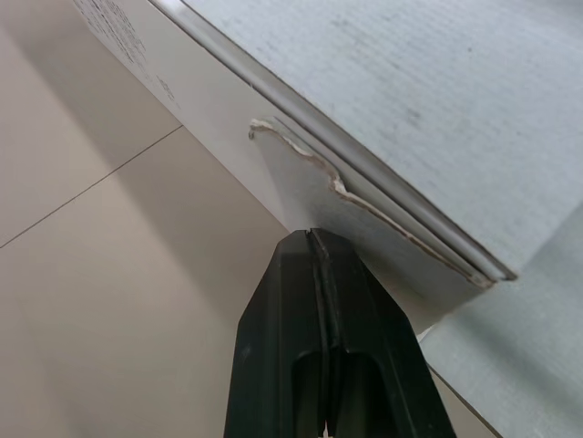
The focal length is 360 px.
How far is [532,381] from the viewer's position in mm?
123

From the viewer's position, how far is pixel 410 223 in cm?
6.4

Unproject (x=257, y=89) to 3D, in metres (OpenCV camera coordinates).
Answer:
(-0.007, -0.028, 0.075)

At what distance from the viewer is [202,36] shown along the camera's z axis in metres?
0.08

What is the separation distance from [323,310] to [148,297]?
0.335 feet

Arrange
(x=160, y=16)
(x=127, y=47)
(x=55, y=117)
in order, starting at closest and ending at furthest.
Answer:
(x=160, y=16)
(x=127, y=47)
(x=55, y=117)

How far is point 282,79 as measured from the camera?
0.07 metres

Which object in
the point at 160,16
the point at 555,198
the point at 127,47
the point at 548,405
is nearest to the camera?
the point at 555,198

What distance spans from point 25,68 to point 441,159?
251mm

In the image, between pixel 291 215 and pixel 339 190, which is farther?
pixel 291 215

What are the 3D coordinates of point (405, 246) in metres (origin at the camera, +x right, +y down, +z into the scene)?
(0.022, 0.005, 0.069)

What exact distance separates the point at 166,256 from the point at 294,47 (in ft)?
0.35

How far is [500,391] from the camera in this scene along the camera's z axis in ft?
0.40

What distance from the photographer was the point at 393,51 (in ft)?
0.24

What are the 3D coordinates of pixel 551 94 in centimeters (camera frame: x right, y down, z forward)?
(5.1, -2.5, 6.9)

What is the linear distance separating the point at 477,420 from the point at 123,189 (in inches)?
6.86

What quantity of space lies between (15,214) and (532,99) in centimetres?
20.9

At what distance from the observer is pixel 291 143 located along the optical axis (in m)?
0.08

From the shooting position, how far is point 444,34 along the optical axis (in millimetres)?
77

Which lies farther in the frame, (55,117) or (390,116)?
(55,117)

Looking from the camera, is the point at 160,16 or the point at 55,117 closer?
the point at 160,16

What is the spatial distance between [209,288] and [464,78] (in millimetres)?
113

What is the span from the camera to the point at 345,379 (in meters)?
0.06
